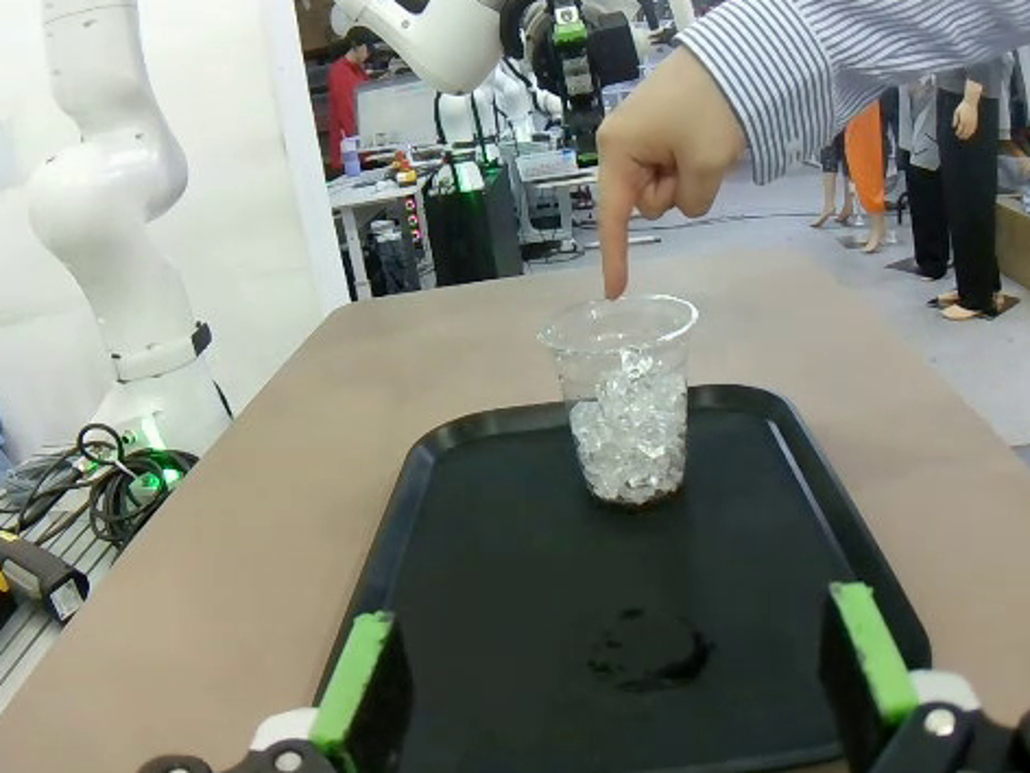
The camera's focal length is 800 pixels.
Operator: If the camera's axes are x forward, y left, z up, what are the coordinates of the iced cup relative to the camera, in inches?
Robot: (15.8, -1.6, 0.3)
